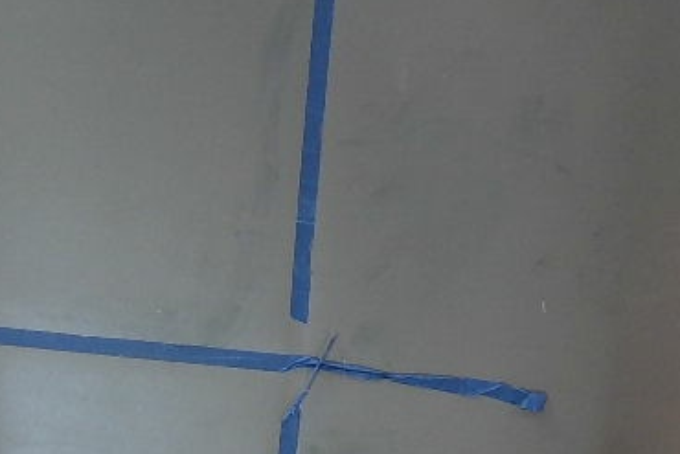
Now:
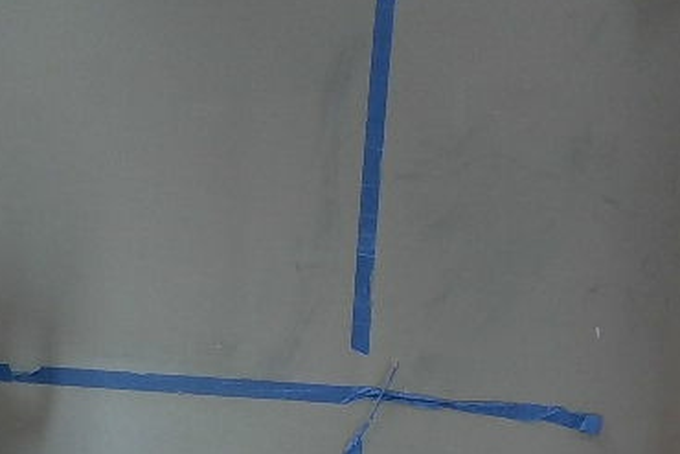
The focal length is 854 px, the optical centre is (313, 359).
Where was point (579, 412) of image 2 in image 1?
[523, 389]
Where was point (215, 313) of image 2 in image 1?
[156, 278]
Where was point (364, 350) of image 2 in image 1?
[303, 318]
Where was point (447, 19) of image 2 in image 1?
out of view
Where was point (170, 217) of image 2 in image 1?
[111, 181]
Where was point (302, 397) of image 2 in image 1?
[240, 364]
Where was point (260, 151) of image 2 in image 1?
[200, 115]
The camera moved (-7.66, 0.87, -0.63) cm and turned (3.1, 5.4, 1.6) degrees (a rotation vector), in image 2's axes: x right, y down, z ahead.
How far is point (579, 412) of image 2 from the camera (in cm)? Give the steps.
Same point in image 1: (523, 389)
Lens distortion: small
Corrected for the turn = (523, 389) rotated by (-3.1, -5.4, -1.6) degrees = (441, 430)
Parallax in x = 441 − 579 = -138 px
Pixels from centre = 441 − 313 = 128 px
Depth = (focal length × move right − pixels from centre × move ahead) ÷ parallax = (854 × (-7.66) − 128 × (-0.63)) ÷ (-138) = (-6541.64 − (-80.64)) ÷ (-138) = -6461 ÷ (-138) = 46.8 cm
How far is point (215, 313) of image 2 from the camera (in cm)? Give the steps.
Same point in image 1: (156, 278)
Lens distortion: small
Corrected for the turn = (156, 278) rotated by (-3.1, -5.4, -1.6) degrees = (70, 329)
Parallax in x = 70 − 215 = -145 px
Pixels from centre = 70 − 313 = -243 px
Depth = (focal length × move right − pixels from centre × move ahead) ÷ parallax = (854 × (-7.66) − (-243) × (-0.63)) ÷ (-145) = (-6541.64 − 153.09) ÷ (-145) = -6694.73 ÷ (-145) = 46.2 cm
